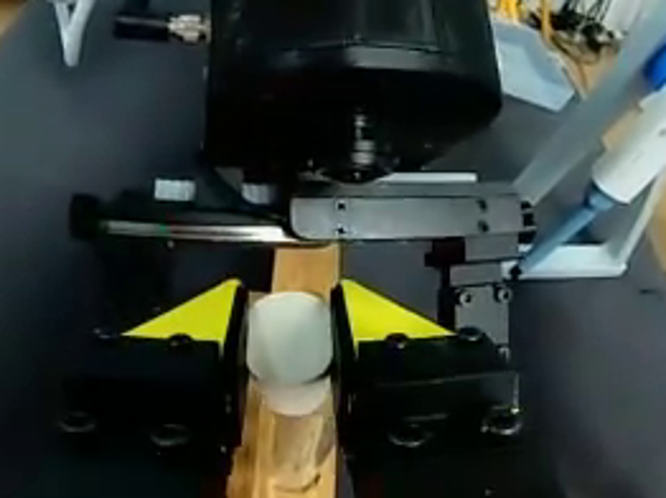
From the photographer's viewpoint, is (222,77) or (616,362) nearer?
(222,77)

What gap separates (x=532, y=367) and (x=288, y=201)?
29.2 cm

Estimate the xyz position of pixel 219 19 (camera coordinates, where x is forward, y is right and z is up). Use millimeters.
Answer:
(102, -23, 47)

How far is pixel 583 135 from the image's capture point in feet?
0.980

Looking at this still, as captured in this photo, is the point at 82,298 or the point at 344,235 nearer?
the point at 344,235

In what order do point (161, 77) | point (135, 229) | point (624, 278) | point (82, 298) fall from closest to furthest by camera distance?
point (135, 229), point (82, 298), point (624, 278), point (161, 77)

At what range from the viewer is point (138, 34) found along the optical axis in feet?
0.537

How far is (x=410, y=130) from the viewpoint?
118mm

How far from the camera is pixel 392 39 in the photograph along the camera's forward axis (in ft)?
0.295

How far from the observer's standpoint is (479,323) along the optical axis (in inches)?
6.72

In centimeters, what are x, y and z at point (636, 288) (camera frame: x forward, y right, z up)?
(42.7, 26.8, -5.2)

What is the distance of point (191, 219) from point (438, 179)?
7.5 centimetres

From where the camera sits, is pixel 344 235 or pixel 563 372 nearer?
pixel 344 235

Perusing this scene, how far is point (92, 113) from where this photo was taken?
0.449 meters

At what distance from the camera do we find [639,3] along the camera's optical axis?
229.5 cm

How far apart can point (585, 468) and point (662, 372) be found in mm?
116

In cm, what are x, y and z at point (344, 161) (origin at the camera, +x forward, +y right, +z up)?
(11.8, 0.3, 1.9)

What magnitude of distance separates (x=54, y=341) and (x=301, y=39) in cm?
31.1

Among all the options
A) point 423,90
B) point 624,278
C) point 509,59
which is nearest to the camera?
point 423,90

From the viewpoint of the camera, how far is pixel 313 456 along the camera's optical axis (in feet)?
0.753

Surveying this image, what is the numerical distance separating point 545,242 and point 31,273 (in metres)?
0.340

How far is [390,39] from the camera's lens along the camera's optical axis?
0.090m

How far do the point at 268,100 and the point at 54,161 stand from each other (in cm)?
38.2
